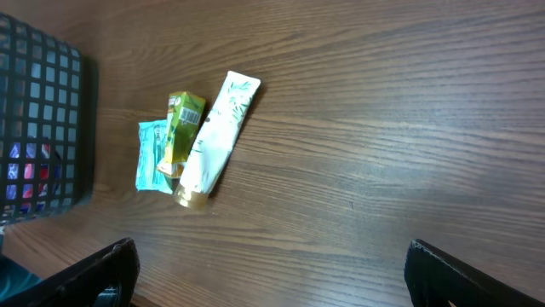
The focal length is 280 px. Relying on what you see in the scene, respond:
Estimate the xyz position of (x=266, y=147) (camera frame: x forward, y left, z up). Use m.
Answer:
(0.407, 0.004, 0.006)

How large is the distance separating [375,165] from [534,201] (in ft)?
0.494

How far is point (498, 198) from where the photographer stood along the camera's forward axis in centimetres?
27.9

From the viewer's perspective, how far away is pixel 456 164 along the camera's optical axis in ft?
0.978

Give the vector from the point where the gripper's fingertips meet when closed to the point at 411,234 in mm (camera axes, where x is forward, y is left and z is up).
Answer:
(218, -162, -59)

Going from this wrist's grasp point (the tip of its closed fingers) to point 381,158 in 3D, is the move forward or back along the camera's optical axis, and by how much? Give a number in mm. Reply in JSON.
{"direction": "forward", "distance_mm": 239}

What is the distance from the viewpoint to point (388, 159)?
1.083 ft

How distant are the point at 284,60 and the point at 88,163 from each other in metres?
0.492

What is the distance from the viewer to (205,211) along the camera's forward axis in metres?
0.451

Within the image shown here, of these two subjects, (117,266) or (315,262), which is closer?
(117,266)

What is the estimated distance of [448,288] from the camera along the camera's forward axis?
0.239ft

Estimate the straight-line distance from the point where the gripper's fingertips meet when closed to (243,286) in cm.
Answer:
35.7

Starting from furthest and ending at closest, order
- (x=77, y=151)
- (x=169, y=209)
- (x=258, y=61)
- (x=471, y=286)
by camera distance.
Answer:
(x=77, y=151) → (x=169, y=209) → (x=258, y=61) → (x=471, y=286)

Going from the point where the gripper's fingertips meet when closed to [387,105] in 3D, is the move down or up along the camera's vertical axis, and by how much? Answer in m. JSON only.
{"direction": "up", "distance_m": 0.092}

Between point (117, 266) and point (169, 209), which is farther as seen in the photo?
point (169, 209)

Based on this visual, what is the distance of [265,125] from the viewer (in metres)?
0.411

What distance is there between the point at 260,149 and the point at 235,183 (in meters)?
0.067

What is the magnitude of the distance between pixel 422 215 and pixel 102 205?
592mm

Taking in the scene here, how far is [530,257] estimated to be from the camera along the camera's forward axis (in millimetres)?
266

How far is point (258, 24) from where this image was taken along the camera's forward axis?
0.429 metres

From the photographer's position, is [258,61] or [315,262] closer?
[315,262]

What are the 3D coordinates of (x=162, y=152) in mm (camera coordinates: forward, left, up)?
(463, 181, 0)

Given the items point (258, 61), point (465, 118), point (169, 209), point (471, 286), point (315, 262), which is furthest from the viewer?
point (169, 209)

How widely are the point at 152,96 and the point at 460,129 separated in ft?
1.628

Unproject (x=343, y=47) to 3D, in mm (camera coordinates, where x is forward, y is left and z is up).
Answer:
(365, -98, 139)

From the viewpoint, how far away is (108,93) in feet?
1.953

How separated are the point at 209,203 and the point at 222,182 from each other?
44 millimetres
